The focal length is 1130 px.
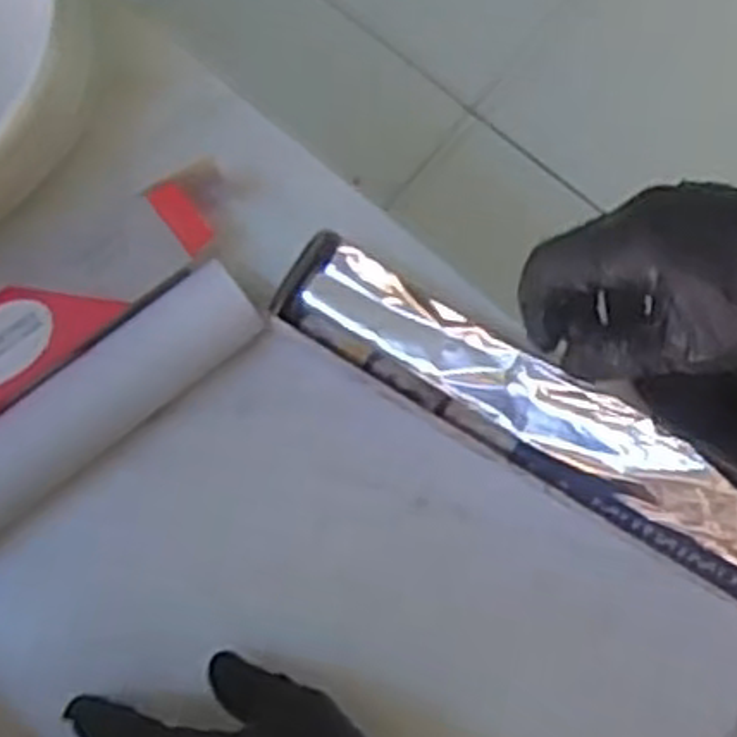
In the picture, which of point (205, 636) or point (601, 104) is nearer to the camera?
point (205, 636)

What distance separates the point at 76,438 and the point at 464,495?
18.3 cm

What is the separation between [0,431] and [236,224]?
0.150m

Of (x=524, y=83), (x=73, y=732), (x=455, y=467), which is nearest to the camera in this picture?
(x=73, y=732)

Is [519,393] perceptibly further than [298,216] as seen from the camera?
No

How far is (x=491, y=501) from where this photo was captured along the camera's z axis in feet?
1.780

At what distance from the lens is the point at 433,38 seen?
4.583ft

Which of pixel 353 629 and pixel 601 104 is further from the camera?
pixel 601 104

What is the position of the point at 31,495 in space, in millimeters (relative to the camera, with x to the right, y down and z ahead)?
(-153, 58, 520)

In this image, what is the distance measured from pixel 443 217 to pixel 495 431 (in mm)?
843

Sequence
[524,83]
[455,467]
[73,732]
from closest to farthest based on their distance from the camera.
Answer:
[73,732], [455,467], [524,83]

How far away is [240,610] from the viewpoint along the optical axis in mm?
525

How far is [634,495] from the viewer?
0.502 m

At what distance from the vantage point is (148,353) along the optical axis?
0.526m

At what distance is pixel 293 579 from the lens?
0.526 meters

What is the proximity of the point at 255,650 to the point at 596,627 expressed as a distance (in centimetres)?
15.9

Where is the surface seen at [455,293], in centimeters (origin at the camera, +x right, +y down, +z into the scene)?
(4.3, -3.7, 55.9)

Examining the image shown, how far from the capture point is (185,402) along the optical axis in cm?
53.9

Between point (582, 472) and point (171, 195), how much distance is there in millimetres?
228

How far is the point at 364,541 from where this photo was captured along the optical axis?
533 millimetres

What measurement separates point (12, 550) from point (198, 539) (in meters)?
0.084

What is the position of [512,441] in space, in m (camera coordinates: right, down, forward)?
(0.065, 0.033, 0.509)

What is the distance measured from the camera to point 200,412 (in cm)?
53.9
